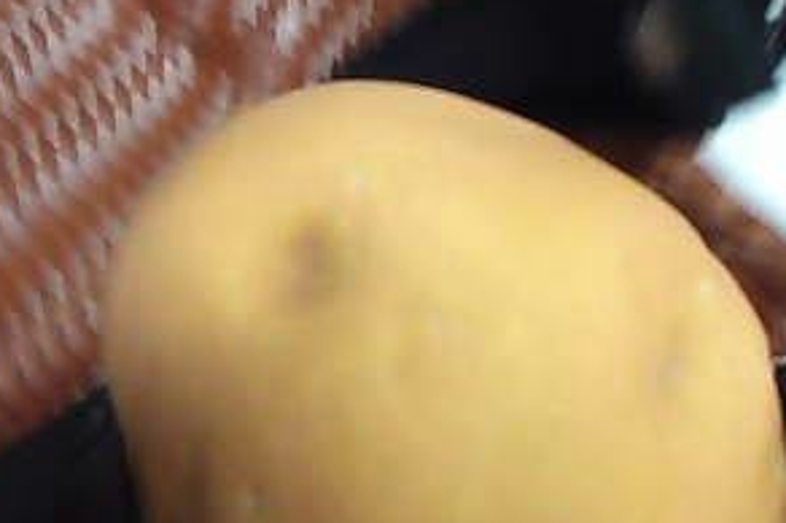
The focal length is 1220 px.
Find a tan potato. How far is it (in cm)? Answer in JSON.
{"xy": [445, 389], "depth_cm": 9.5}
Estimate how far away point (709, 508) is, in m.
0.100
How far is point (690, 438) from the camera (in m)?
0.100
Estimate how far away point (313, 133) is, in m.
0.112
